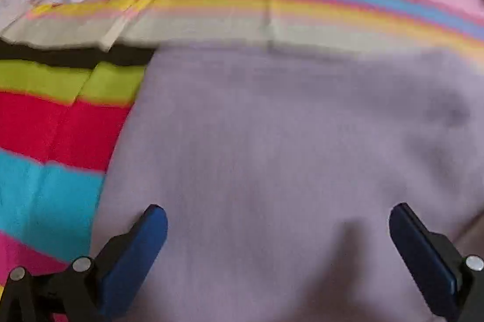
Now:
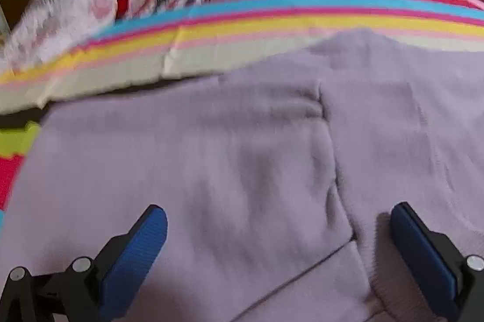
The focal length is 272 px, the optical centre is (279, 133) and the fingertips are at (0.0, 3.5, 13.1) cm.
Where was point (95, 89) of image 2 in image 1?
[189, 41]
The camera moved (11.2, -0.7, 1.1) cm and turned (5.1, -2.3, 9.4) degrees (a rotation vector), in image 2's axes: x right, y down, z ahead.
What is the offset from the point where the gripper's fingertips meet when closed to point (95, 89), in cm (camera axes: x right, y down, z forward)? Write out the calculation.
Match in image 1: (189, 41)
Lens distortion: too large to triangulate
Depth: about 25.1 cm
Right of the camera: about -20.6 cm
Down from the camera: about -4.9 cm
From the fingertips = (right, down, depth) - fingertips = (-20.6, -4.9, 25.1) - (0.0, 3.5, 13.1) = (-20.6, -8.4, 12.0) cm
If I closed now, would that point be between the fingertips? no
